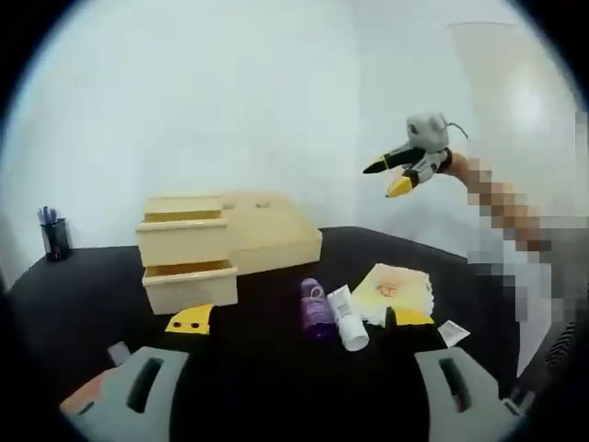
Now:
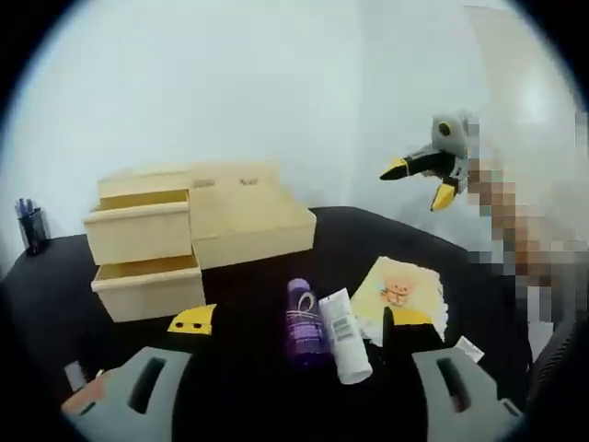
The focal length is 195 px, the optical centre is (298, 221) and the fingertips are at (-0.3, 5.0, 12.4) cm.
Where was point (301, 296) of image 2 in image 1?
[313, 288]
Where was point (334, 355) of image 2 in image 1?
[339, 326]
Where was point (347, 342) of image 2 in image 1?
[348, 317]
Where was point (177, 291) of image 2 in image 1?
[215, 287]
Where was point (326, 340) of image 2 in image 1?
[332, 316]
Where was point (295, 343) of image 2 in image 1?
[309, 317]
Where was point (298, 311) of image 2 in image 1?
[311, 297]
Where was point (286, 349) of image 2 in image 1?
[303, 323]
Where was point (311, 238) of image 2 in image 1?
[318, 251]
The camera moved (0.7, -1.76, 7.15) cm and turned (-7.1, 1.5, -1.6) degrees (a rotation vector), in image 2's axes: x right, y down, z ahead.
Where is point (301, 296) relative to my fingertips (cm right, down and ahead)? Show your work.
Match in image 1: (313, 288)
Lens distortion: small
With the camera's turn undone = (313, 288) rotated by (7.1, -1.5, 1.6) degrees = (306, 262)
Disparity in y = 262 − 296 = -34 px
Pixels from centre = 262 − 221 = 41 px
Depth = (focal length × move down − pixels from centre × move ahead) / disparity = (195 × (-1.76) − 41 × 7.15) / (-34) = (-343.2 − 293.15) / (-34) = -636.35 / (-34) = 18.7 cm
Right of the camera ≈ 0.3 cm
Down from the camera ≈ 7.6 cm
From the fingertips = (right, down, depth) − fingertips = (0.3, 7.6, 18.7) − (-0.3, 5.0, 12.4) = (0.6, 2.6, 6.3) cm
If I closed now, would that point be between the fingertips? no
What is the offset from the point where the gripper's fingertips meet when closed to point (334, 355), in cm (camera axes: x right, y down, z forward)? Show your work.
Match in image 1: (339, 326)
Lens distortion: too large to triangulate
Depth ≈ 13.4 cm
Right of the camera ≈ 3.0 cm
Down from the camera ≈ 11.4 cm
From the fingertips = (right, down, depth) − fingertips = (3.0, 11.4, 13.4) − (-0.3, 5.0, 12.4) = (3.3, 6.4, 1.0) cm
If I closed now, would that point be between the fingertips? no
